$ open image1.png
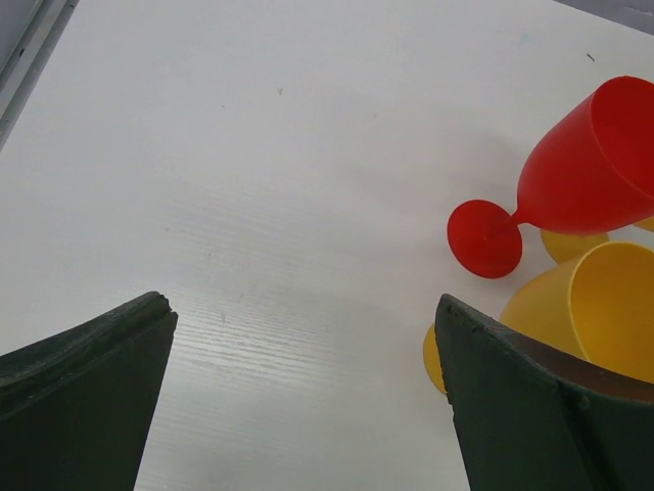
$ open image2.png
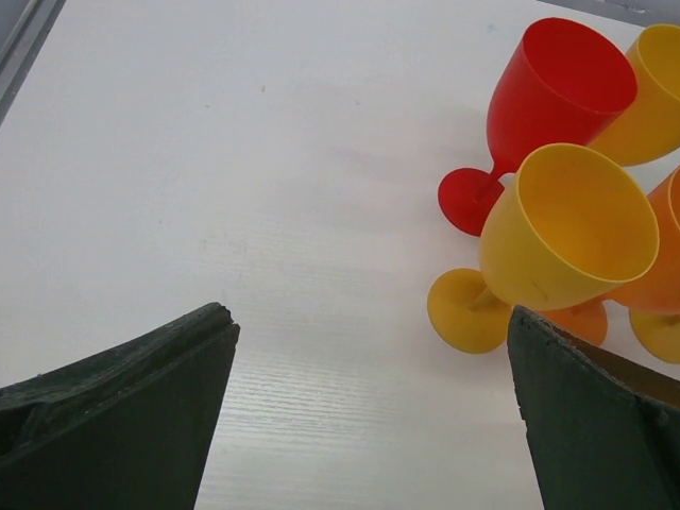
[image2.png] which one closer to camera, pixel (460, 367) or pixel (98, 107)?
pixel (460, 367)
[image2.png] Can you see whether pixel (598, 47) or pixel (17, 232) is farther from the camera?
pixel (17, 232)
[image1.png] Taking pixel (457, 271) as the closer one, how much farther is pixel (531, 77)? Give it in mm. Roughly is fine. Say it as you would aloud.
ninety-six millimetres
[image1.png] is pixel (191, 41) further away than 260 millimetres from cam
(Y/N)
Y
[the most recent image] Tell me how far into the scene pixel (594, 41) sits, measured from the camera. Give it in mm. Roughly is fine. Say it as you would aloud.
two hundred ninety-eight millimetres
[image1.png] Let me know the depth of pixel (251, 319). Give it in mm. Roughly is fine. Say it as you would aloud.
three hundred thirty-six millimetres
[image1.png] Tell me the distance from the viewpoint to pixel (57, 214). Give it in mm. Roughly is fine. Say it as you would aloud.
three hundred twenty-nine millimetres
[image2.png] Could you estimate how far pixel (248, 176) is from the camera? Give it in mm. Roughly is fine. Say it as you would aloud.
four hundred seven millimetres
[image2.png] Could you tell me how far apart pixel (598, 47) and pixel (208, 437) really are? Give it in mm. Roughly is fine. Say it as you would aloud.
three hundred thirty-one millimetres
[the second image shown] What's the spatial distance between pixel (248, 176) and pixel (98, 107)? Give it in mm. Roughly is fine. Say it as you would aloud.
one hundred forty-three millimetres
